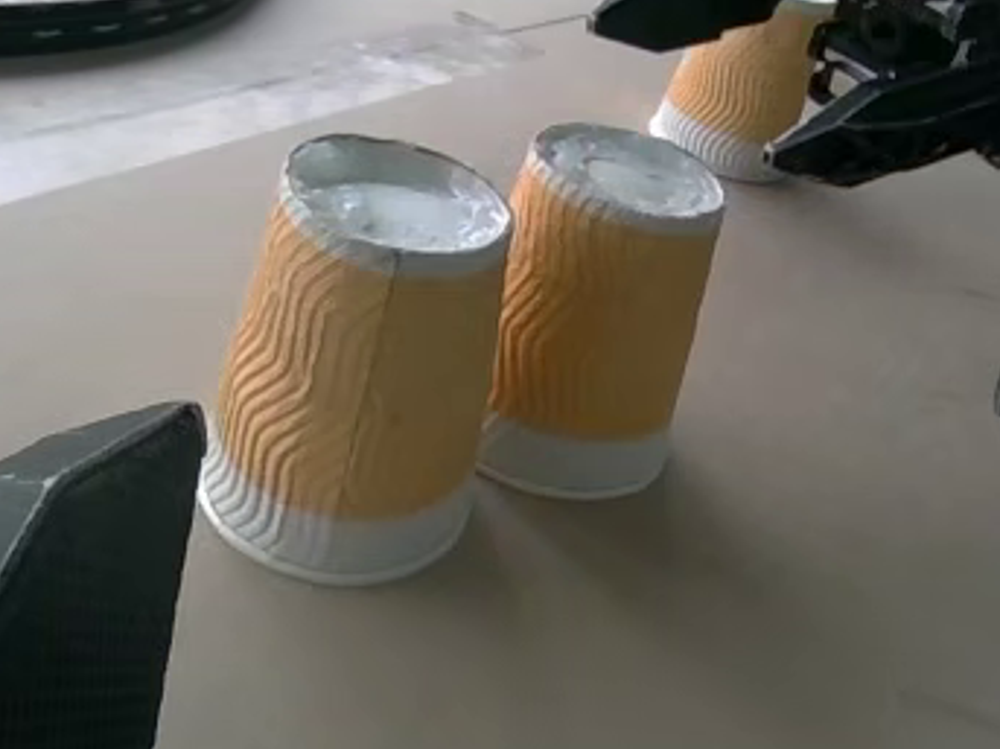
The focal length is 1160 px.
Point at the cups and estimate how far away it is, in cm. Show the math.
Location: (360, 357)
Edge pixels: (320, 581), (394, 141)
Apparent size = √((394 − 320)² + (581 − 141)²) = 446 px
Physical size ≈ 10.3 cm
Distance from the camera = focal length × physical size ÷ apparent size = 1160 × 10.3 ÷ 446 = 26.8 cm
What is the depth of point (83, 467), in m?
0.08
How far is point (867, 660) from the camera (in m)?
0.29
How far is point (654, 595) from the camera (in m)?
0.29
